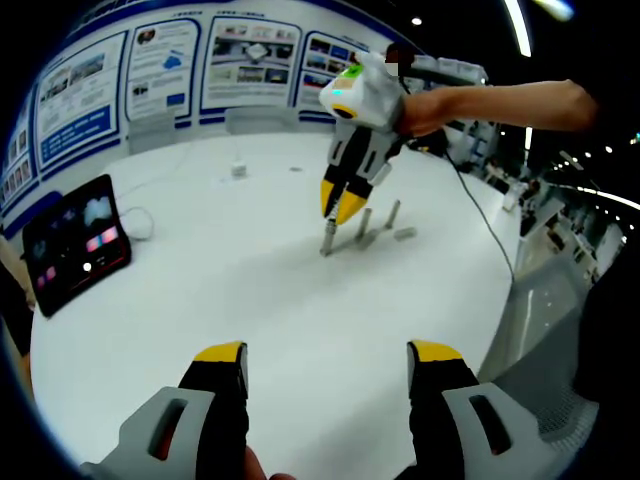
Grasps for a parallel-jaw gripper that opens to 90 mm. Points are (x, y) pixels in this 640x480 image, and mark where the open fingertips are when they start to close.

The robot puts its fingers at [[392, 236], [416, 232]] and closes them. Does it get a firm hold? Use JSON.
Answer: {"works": true}

